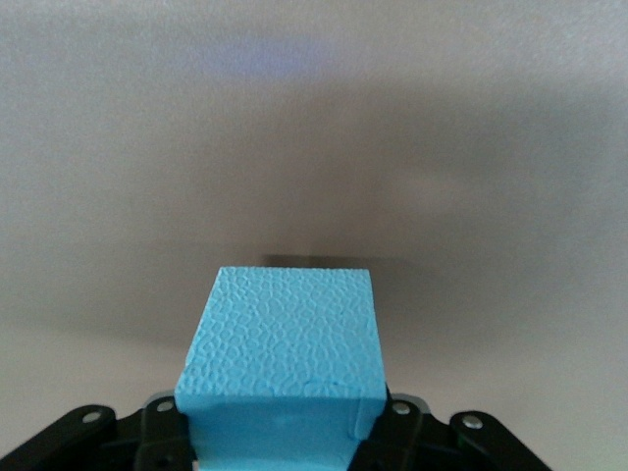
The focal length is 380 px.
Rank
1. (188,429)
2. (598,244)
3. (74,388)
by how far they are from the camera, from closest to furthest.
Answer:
(188,429) → (598,244) → (74,388)

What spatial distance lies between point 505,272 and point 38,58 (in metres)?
0.201

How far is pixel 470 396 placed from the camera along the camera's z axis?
21.0 centimetres

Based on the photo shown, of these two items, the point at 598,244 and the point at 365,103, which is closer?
the point at 365,103

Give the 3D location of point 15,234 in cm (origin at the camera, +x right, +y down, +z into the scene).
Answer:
(-13.2, -0.2, 16.5)

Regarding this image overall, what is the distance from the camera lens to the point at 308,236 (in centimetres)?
16.3

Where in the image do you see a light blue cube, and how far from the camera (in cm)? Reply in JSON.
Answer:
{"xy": [285, 368], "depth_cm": 10.6}

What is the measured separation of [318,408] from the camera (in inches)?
4.00

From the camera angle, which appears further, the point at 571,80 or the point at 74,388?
the point at 74,388

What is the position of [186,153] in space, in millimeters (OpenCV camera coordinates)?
(-50, -33, 147)

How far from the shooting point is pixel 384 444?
90mm

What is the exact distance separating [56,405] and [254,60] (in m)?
0.223

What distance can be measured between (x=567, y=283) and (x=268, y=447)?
149mm

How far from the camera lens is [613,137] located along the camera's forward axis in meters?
0.141

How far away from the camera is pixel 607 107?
0.136 metres

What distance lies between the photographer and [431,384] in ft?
0.676

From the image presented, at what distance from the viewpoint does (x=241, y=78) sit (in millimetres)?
133

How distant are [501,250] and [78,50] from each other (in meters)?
0.181
